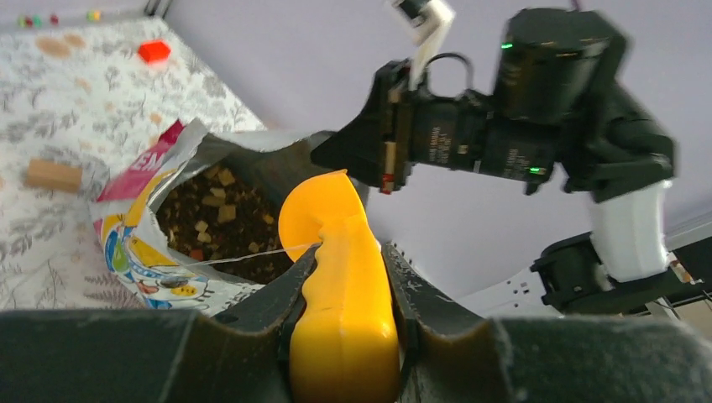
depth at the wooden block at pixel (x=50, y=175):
42.7 centimetres
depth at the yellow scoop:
7.5 centimetres
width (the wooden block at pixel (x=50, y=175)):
3.3 centimetres
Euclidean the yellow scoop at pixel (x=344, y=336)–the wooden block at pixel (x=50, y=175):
51.1 centimetres
